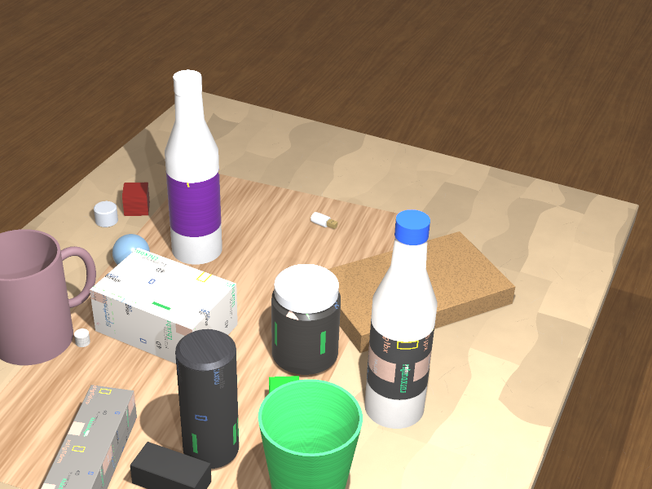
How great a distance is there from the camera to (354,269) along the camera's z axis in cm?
115.7

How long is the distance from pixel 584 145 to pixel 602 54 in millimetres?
593

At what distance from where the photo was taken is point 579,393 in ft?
6.596

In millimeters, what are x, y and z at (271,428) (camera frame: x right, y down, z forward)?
(-48, 163, 899)

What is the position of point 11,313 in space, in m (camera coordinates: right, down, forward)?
(-0.313, 0.069, 1.011)

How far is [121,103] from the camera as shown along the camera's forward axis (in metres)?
2.883

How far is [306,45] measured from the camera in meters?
3.221

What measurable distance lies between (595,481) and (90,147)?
156.1 centimetres

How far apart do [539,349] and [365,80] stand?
204.0 centimetres

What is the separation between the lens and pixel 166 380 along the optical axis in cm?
104.3

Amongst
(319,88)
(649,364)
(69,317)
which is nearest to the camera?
(69,317)

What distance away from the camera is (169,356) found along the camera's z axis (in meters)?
1.060

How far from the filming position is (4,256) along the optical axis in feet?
3.483

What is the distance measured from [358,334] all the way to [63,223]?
1.373 ft

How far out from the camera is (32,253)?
106.9cm

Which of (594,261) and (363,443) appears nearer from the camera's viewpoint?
(363,443)

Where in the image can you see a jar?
(306, 319)

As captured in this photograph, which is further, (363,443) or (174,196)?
(174,196)
